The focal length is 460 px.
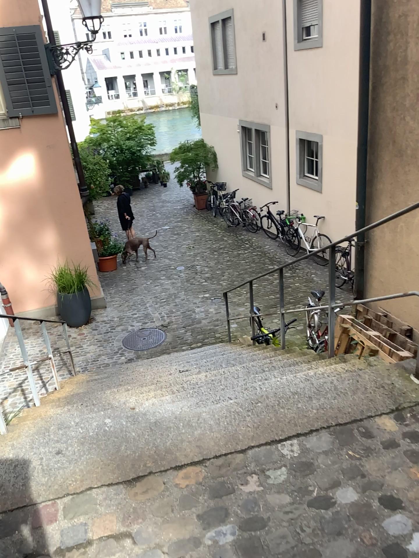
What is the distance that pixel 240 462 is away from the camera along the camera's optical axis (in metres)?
1.90

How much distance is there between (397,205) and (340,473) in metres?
3.14

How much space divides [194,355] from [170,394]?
1.51 meters

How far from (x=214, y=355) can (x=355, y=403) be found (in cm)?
225

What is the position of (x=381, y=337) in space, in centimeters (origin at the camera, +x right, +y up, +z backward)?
(169, -64, -453)

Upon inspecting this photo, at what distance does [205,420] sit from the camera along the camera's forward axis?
211cm

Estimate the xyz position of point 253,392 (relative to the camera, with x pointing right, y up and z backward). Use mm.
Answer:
(228, -611, -2369)

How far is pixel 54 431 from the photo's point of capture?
89.9 inches

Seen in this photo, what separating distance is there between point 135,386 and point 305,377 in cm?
162

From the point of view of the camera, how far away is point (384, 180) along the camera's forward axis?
4.64 meters

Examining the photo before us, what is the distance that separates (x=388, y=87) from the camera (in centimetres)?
429

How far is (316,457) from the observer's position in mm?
1883

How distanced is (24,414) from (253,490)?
76.2 inches

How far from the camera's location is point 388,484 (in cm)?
174

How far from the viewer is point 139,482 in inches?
73.4

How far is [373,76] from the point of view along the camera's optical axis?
14.7ft

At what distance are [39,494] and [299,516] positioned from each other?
1.01m

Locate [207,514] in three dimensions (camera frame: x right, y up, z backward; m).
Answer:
(0.00, -0.88, -1.69)
